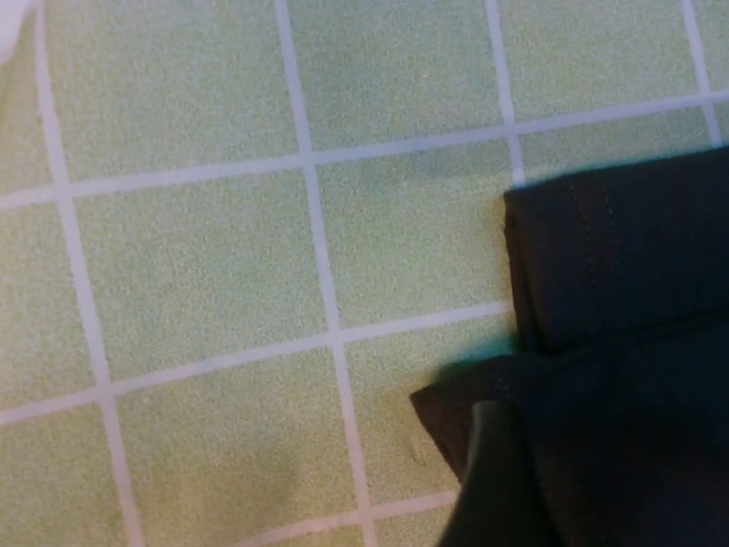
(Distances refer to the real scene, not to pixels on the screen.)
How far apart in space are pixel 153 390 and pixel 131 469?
0.050 ft

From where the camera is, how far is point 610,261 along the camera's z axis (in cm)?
14.5

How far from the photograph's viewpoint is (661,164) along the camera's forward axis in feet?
0.487

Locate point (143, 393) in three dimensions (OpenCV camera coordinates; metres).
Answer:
(-0.043, 0.023, 0.135)

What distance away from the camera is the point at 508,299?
0.144 m

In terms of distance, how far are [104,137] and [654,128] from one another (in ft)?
0.377

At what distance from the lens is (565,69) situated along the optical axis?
0.147m

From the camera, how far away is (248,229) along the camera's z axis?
13.8 centimetres

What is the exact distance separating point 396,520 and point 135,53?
0.349 ft

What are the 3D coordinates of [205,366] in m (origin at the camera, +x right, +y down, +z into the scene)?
(-0.031, 0.018, 0.136)

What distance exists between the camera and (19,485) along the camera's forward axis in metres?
0.131

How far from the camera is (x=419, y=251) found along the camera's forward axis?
14.0 cm

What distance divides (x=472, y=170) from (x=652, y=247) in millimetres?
43

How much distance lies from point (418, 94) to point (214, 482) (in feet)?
0.287

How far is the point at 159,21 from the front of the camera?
13.9 centimetres

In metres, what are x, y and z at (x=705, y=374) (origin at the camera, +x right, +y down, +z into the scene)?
(0.072, 0.021, 0.142)

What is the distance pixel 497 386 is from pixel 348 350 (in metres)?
0.031

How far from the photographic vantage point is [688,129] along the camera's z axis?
15.0 centimetres
